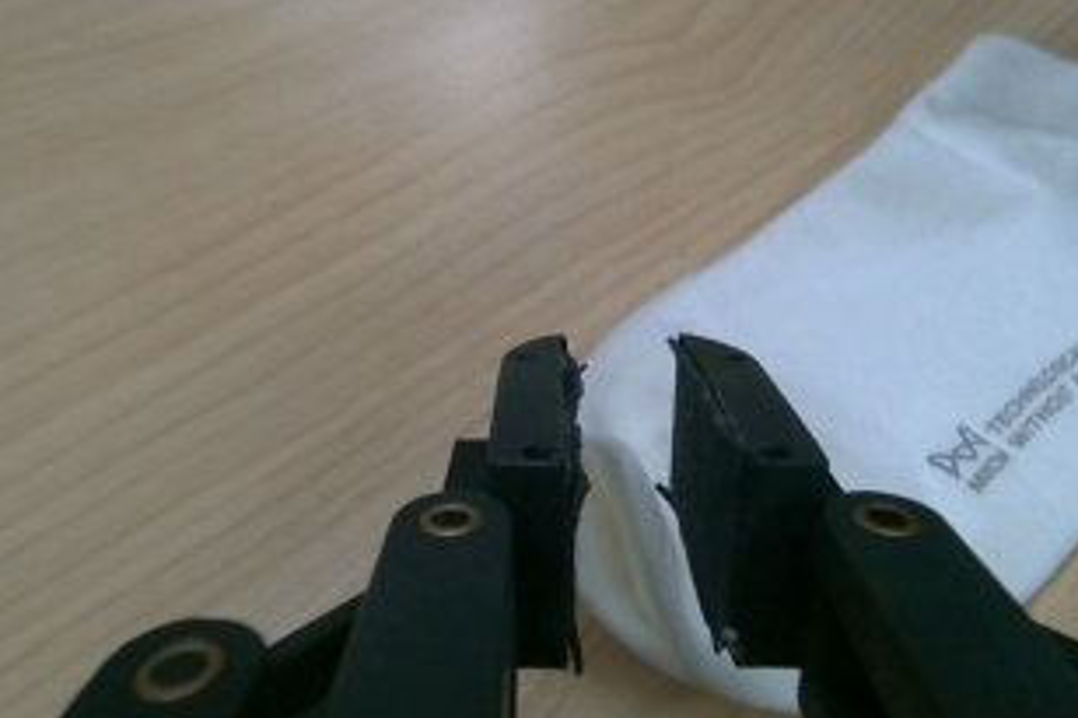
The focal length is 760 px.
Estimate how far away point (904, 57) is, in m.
0.213
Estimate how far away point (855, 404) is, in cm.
14.2
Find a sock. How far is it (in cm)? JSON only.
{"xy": [992, 302], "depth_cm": 16.2}
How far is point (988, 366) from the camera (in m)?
0.149
